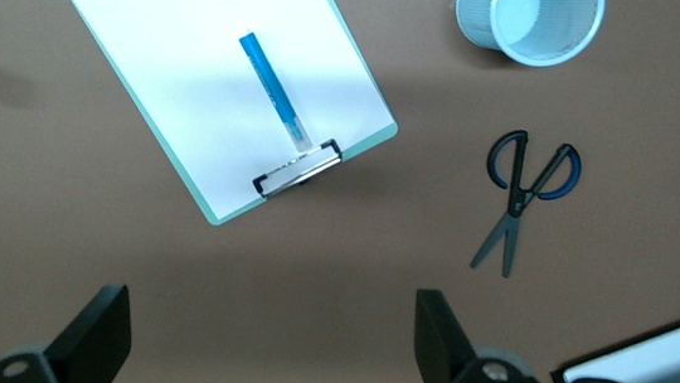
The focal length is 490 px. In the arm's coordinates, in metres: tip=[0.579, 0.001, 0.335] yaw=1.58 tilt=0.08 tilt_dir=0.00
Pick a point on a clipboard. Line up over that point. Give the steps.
Clipboard: at (219, 22)
Spot straight below the gripper: (295, 120)
Gap right in the image ≈ -0.071 m
Gap up in the image ≈ 0.098 m
Image right, in the arm's axes = (cos(yaw), sin(yaw)) = (cos(1.58), sin(1.58)) = (-0.009, 1.000)
Image up, in the arm's axes = (-sin(yaw), cos(yaw)) = (-1.000, -0.009)
Move = gap right × image right + gap up × image up = -0.071 × (-0.009, 1.000) + 0.098 × (-1.000, -0.009) = (-0.097, -0.072) m
Target = tip + move = (0.579, 0.001) + (-0.097, -0.072) = (0.482, -0.071) m
Distance to move = √((-0.097)² + (-0.072)²) = 0.121 m
Lined up to begin with (within 0.02 m)? 0.121 ≥ 0.02, so no
